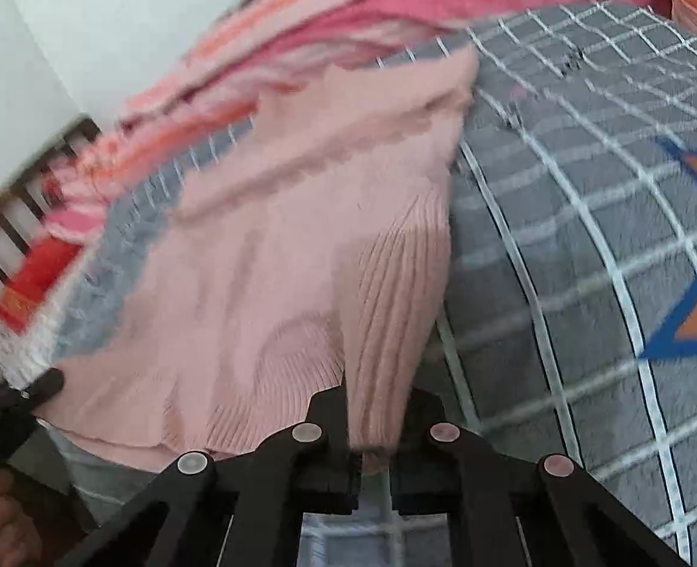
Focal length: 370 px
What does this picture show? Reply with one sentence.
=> A black gripper is holding the ribbed cuff of a pink knit garment spread out on a bed with a gray checked cover, with another dark gripper pinching the garment at the left.
How far is pixel <608, 371> from me, looking through this camera? [m] Answer in JSON.
=> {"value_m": 0.117}
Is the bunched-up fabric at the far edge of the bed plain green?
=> No, it isn't green; it has stripes of pink, orange and white.
what depth is the gray checked bed cover at <579, 230> at
[m] Answer in JSON.
=> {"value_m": 0.144}
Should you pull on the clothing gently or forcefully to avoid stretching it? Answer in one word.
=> Gently
